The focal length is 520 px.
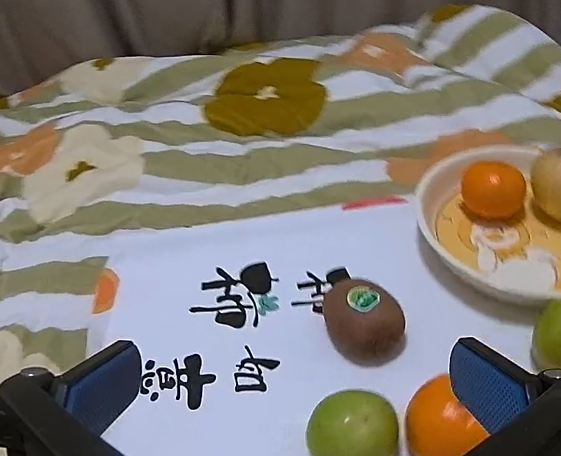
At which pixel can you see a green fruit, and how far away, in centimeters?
[352,432], 25.6 centimeters

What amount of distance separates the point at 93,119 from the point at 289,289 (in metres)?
0.827

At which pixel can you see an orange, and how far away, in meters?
(440, 423), 0.251 meters

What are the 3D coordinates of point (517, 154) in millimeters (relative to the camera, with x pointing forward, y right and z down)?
(463, 231, -72)

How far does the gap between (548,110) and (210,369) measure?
83.0 centimetres

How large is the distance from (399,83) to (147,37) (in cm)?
69.9

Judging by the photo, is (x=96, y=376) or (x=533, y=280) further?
(x=533, y=280)

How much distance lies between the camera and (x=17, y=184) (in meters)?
0.937

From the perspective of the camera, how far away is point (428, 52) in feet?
3.977

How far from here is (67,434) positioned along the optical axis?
76 millimetres

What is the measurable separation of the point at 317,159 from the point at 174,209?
0.258m

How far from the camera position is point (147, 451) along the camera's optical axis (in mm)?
304

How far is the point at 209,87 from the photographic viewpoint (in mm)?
1128

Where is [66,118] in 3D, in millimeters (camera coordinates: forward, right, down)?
(1100, -495, -252)

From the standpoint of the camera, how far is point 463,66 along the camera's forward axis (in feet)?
3.694

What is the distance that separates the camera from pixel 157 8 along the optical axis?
47.82 inches

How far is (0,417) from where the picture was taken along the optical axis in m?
0.086

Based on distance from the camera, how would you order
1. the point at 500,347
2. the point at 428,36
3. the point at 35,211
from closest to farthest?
1. the point at 500,347
2. the point at 35,211
3. the point at 428,36

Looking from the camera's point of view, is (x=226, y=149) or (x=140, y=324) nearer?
(x=140, y=324)
